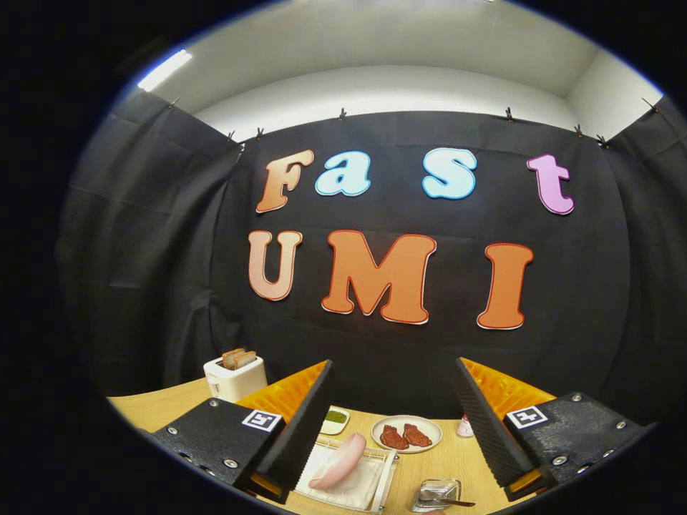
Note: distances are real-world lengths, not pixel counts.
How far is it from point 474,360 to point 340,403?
500 mm

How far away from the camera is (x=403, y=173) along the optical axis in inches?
28.19

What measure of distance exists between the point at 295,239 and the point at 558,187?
95.1 cm

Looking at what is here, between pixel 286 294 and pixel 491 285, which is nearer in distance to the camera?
pixel 491 285

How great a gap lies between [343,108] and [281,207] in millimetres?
635

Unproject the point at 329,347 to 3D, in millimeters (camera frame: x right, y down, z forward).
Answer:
(-58, 341, 735)

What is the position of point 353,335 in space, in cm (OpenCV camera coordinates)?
(2.5, 28.2, 70.3)

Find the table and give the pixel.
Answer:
(164, 408)

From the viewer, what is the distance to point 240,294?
3.125 ft

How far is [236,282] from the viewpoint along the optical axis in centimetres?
96.9

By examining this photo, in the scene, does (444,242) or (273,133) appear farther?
(273,133)

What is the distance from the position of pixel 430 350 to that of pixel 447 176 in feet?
2.046

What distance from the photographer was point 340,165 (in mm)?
841

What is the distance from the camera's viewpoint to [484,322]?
1.781ft

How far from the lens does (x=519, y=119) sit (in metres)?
0.561

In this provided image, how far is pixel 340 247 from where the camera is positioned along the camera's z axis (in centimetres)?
76.5

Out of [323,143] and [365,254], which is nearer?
[365,254]

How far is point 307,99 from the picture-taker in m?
1.062
